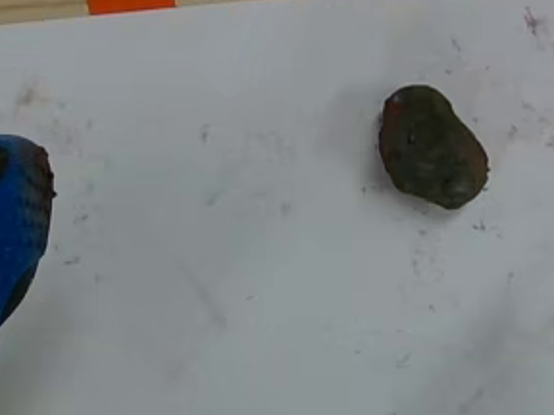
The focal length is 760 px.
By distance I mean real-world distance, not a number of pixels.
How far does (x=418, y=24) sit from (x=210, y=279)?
3.08 inches

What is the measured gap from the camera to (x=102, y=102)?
177 mm

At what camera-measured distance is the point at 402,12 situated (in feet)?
0.588

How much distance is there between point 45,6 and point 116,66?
2.2 centimetres

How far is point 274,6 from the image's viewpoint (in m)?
0.179

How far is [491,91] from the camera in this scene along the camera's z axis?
0.590 feet

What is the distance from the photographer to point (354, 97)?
179mm

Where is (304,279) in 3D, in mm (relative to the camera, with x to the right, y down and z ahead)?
(7, 17, 178)

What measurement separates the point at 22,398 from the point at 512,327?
11.5 centimetres

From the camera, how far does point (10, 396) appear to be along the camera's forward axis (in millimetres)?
176

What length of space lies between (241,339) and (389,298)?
0.118ft

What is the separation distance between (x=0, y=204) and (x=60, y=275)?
0.274 feet

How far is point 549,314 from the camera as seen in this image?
0.180m

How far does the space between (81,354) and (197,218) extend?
0.041 m

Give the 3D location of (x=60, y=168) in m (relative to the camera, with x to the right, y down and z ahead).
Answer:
(-0.050, -0.009, 0.177)

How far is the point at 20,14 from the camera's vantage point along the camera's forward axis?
0.580 ft

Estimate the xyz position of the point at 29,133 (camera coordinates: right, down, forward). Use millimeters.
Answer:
(-57, -17, 177)

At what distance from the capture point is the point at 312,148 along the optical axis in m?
0.178
